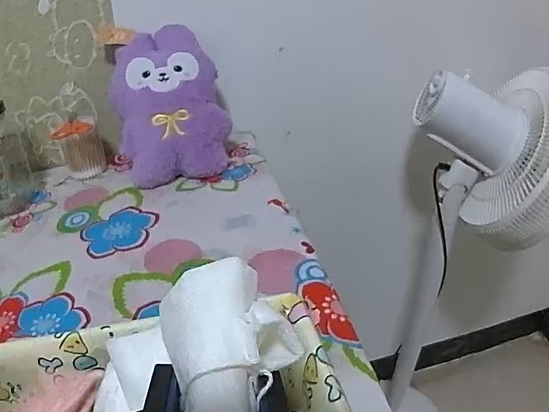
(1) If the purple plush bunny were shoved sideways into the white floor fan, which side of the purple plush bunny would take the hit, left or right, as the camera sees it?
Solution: Right
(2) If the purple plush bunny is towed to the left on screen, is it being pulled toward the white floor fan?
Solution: No
